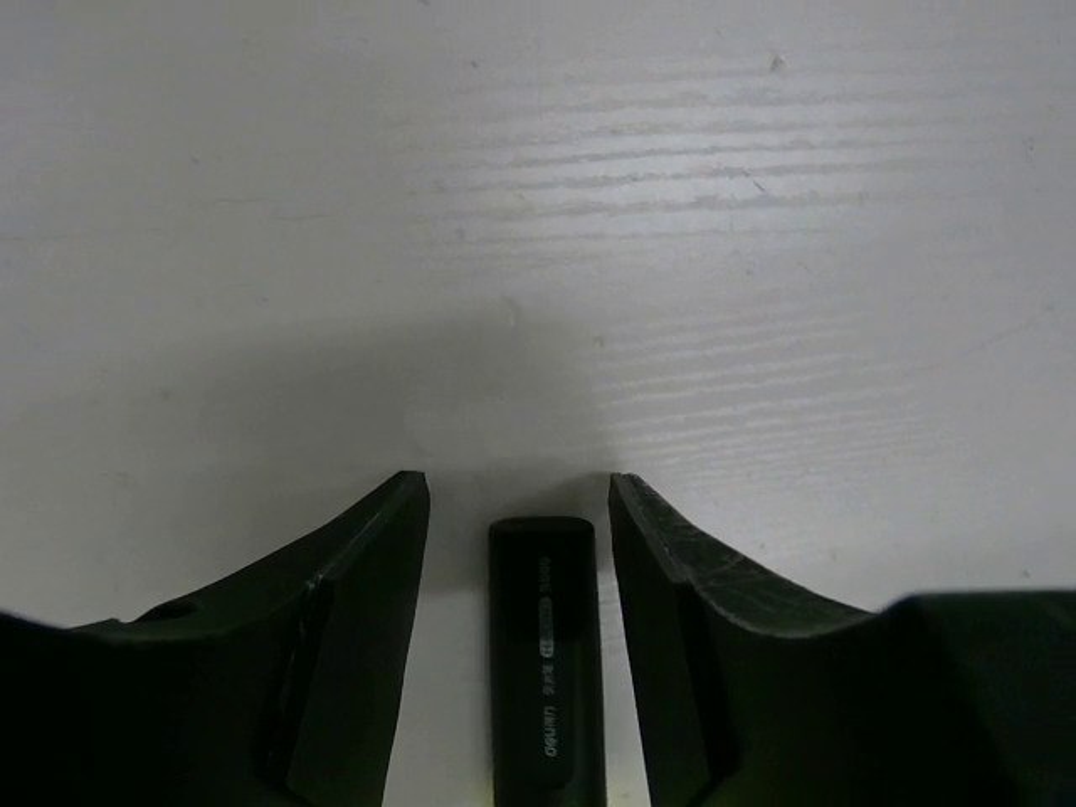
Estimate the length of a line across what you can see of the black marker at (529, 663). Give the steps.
Physical span: about 2.5 cm
Opposite edges: (491, 665), (598, 661)
Span in the image = sqrt((598 - 491)^2 + (665 - 661)^2) = 107 px
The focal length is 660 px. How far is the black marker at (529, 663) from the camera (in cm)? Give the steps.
Depth = focal length * physical span / span in the image = 660 * 2.5 / 107 = 15.4 cm
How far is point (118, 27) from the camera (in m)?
0.132
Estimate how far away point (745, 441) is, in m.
0.154
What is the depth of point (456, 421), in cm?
15.0
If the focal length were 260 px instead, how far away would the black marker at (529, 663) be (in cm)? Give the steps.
Depth = focal length * physical span / span in the image = 260 * 2.5 / 107 = 6.1 cm
